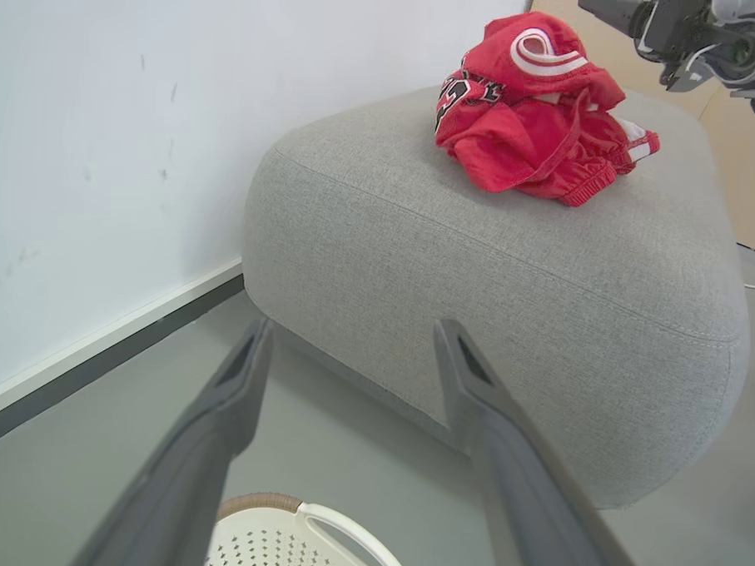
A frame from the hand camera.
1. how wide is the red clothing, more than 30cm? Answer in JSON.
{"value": false}
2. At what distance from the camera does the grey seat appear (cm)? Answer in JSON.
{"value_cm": 36.7}
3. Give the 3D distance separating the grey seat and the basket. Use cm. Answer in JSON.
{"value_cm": 27.9}
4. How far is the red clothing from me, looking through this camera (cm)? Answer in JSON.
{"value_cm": 37.3}
